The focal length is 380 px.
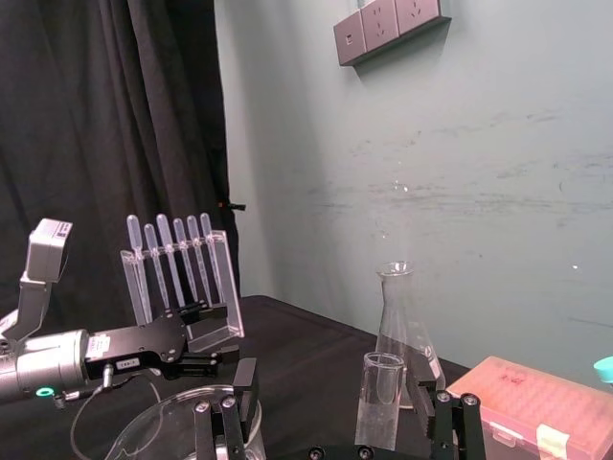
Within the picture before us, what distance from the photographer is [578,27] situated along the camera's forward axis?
52.1 cm

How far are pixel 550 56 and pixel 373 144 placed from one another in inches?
15.11

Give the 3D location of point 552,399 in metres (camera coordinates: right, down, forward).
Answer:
(0.206, 0.139, 0.318)

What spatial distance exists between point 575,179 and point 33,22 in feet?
4.318

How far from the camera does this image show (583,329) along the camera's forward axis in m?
0.600

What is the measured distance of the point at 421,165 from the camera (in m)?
0.776

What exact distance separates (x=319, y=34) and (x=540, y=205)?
65.1 centimetres

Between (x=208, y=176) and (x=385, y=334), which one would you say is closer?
(x=385, y=334)

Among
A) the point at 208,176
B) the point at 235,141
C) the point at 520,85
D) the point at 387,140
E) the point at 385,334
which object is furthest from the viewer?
the point at 235,141

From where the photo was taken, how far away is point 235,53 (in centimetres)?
126.6

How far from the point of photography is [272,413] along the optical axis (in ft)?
1.465

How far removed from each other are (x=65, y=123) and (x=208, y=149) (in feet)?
1.304

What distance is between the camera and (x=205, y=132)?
1.142 m

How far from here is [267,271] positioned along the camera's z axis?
1437 millimetres

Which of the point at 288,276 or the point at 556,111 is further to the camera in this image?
the point at 288,276

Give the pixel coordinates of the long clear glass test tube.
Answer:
(379, 407)

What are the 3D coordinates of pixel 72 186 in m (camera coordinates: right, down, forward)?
(-0.689, -0.144, 1.083)

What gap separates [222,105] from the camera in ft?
3.891
